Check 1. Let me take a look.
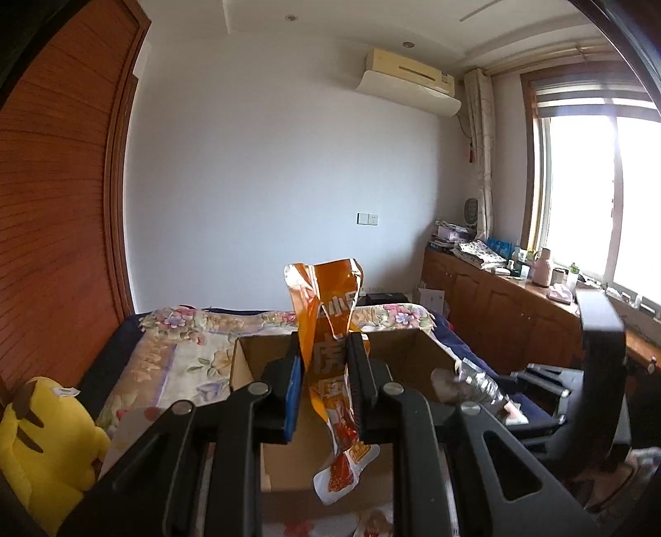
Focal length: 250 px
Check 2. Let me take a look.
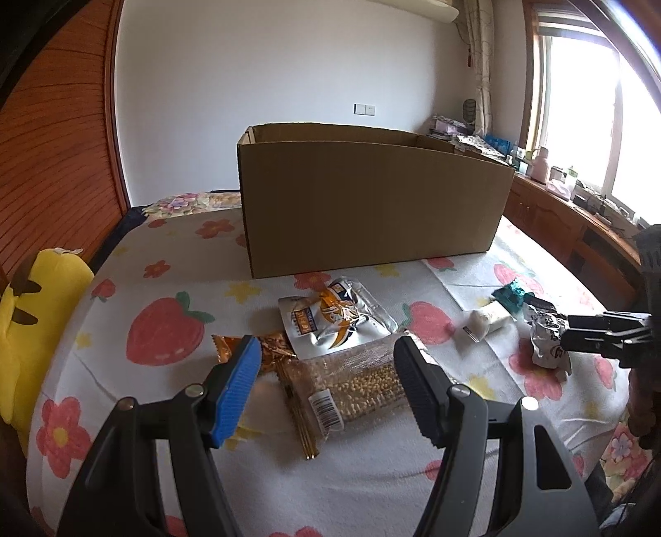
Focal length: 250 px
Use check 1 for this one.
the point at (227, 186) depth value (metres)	1.6
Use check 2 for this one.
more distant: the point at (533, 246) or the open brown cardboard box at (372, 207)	point at (533, 246)
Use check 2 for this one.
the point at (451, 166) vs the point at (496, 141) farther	point at (496, 141)
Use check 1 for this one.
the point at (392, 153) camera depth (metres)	1.8
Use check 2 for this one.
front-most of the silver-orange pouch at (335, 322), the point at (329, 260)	silver-orange pouch at (335, 322)
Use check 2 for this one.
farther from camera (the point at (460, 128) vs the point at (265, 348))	point at (460, 128)
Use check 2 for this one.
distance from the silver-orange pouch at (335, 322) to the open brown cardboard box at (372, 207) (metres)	0.1
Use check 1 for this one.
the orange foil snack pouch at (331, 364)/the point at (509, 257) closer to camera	orange foil snack pouch at (331, 364)
